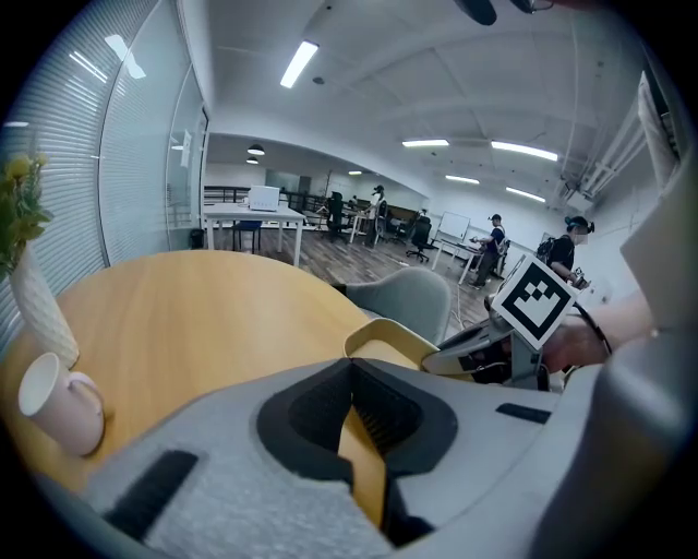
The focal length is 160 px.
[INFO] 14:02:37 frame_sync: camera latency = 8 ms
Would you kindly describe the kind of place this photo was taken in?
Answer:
It is a large indoor workspace with desks, chairs and ceiling lights.
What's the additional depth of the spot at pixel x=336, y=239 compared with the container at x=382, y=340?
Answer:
3.99 meters.
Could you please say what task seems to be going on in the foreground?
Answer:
Handling a tan tray with grippers
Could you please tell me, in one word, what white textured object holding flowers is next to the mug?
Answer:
Vase
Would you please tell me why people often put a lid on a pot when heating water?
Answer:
A lid keeps the heat in, so the water boils sooner.
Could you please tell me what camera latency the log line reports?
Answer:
8 ms
